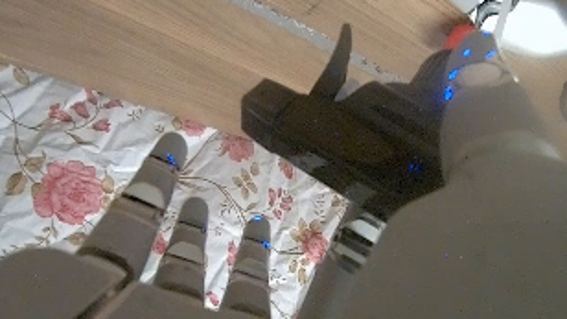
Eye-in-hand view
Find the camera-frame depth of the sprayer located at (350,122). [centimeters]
13.6 cm
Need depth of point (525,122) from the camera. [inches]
3.5 in
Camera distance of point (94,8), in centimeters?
45.8 cm
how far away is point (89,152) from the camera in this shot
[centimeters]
56.5 cm
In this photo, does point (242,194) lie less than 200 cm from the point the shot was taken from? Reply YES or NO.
YES
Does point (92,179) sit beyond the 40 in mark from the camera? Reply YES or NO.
NO
